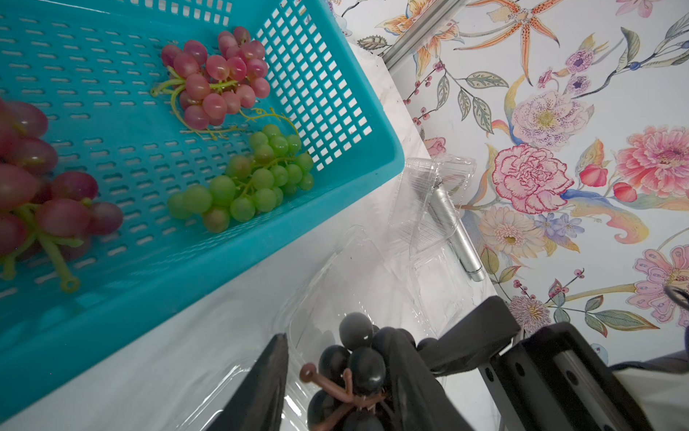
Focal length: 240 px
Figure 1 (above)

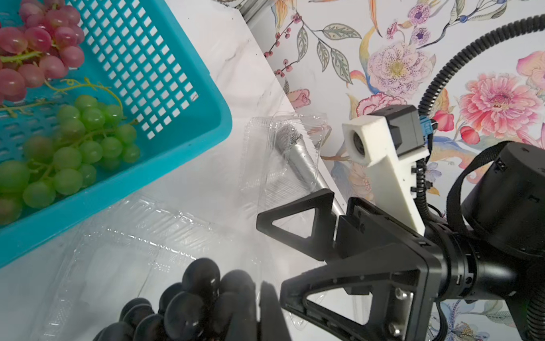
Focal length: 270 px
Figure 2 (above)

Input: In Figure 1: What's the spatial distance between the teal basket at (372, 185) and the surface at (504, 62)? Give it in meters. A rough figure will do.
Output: 0.56 m
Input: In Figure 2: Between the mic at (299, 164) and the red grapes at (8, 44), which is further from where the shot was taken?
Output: The mic
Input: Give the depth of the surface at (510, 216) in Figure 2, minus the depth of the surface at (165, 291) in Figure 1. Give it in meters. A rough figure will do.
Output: 0.11 m
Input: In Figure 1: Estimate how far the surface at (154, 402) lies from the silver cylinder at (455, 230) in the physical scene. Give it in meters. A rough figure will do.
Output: 0.47 m
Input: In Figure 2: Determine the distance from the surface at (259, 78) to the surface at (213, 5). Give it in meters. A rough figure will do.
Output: 0.18 m
